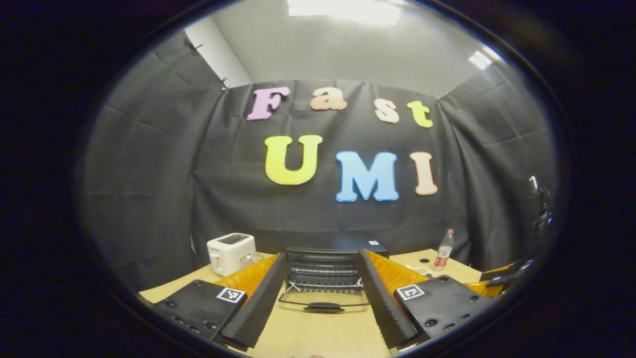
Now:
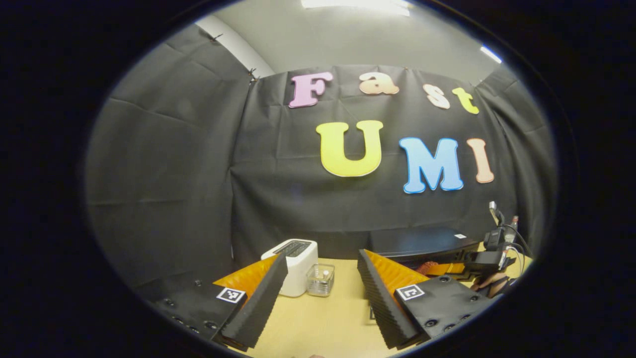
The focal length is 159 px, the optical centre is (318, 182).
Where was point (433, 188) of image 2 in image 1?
[366, 198]
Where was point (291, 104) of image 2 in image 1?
[248, 117]
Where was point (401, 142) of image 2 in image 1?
[338, 155]
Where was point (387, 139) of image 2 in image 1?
[327, 152]
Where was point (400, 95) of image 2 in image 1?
[347, 110]
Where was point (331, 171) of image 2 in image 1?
[272, 179]
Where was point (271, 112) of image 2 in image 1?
[231, 123]
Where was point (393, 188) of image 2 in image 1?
[327, 196]
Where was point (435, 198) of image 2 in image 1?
[368, 207]
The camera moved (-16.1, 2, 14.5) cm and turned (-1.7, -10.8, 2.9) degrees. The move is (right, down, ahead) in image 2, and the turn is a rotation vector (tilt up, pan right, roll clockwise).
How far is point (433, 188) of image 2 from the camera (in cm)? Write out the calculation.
In image 1: (366, 198)
Lens distortion: too large to triangulate
Estimated depth ≈ 65.4 cm
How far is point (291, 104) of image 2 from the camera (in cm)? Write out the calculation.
In image 1: (248, 117)
Lens distortion: too large to triangulate
Estimated depth ≈ 91.7 cm
